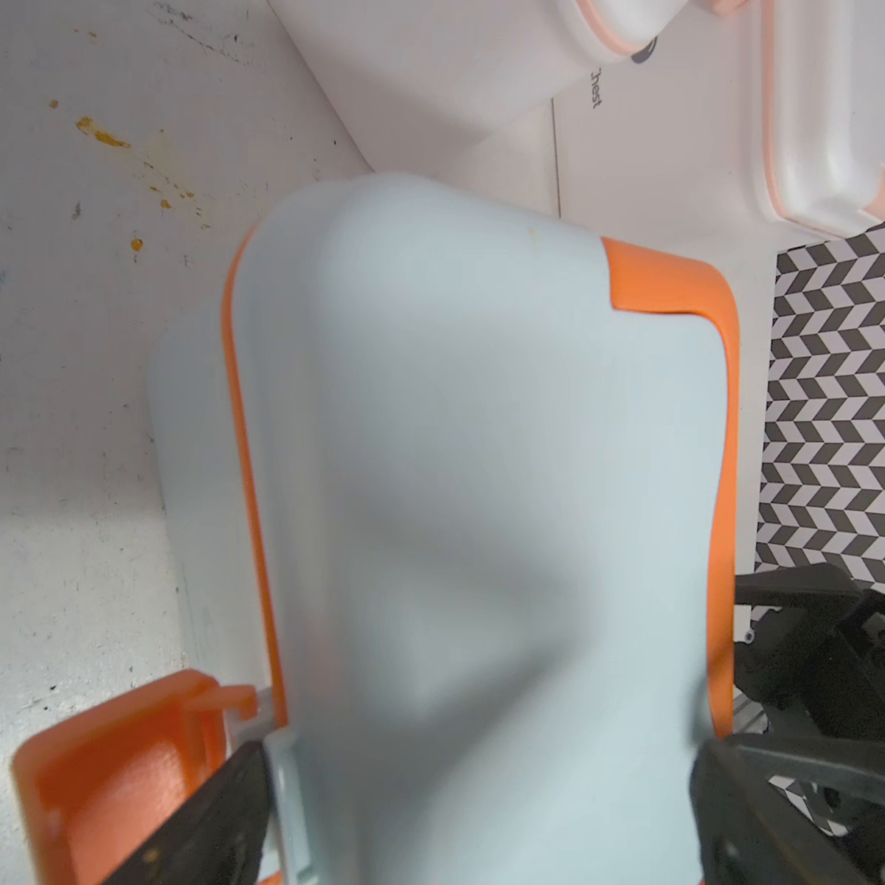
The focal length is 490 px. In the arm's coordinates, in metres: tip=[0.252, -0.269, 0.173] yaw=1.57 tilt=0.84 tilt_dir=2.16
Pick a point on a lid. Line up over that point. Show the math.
Lid: pixel (473, 461)
Spot straight below the gripper: (443, 744)
Gap right in the picture ≈ 0.004 m
Gap up in the picture ≈ 0.052 m
Picture right, in the arm's axes = (cos(yaw), sin(yaw)) = (cos(1.57), sin(1.57)) = (0.001, 1.000)
Picture up, in the arm's axes = (-sin(yaw), cos(yaw)) = (-1.000, 0.001)
Move = gap right · picture right + gap up · picture up = 0.004 · (0.001, 1.000) + 0.052 · (-1.000, 0.001) = (-0.052, 0.004) m
Goal = tip + move = (0.252, -0.269) + (-0.052, 0.004) = (0.200, -0.265) m
Length of the move = √((-0.052)² + 0.004²) = 0.052 m
Lined up before moving (within 0.02 m)? 0.052 ≥ 0.02, so no
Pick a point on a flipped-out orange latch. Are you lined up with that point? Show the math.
Flipped-out orange latch: pixel (104, 775)
Spot straight below the gripper: (443, 744)
Gap right in the picture ≈ -0.050 m
Gap up in the picture ≈ -0.001 m
Picture right, in the arm's axes = (cos(yaw), sin(yaw)) = (cos(1.57), sin(1.57)) = (0.001, 1.000)
Picture up, in the arm's axes = (-sin(yaw), cos(yaw)) = (-1.000, 0.001)
Move = gap right · picture right + gap up · picture up = -0.050 · (0.001, 1.000) + (-0.001) · (-1.000, 0.001) = (0.001, -0.050) m
Goal = tip + move = (0.252, -0.269) + (0.001, -0.050) = (0.253, -0.319) m
Length of the move = √(0.001² + (-0.050)²) = 0.050 m
Lined up (within 0.02 m)? 0.050 ≥ 0.02, so no
